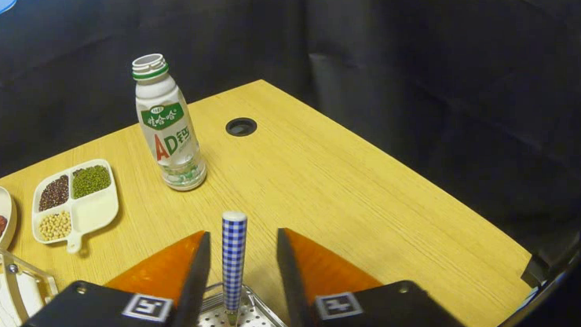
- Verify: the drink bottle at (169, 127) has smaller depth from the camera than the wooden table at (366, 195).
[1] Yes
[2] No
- [1]
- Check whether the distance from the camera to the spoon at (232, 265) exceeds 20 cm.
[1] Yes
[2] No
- [2]
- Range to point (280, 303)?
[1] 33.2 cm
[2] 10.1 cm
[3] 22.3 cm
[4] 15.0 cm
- [3]
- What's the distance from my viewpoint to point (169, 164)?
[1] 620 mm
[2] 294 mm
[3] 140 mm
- [2]
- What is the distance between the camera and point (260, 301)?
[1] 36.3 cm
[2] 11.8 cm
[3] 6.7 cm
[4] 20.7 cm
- [4]
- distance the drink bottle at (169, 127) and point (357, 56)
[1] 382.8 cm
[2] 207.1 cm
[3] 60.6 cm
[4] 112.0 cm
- [3]
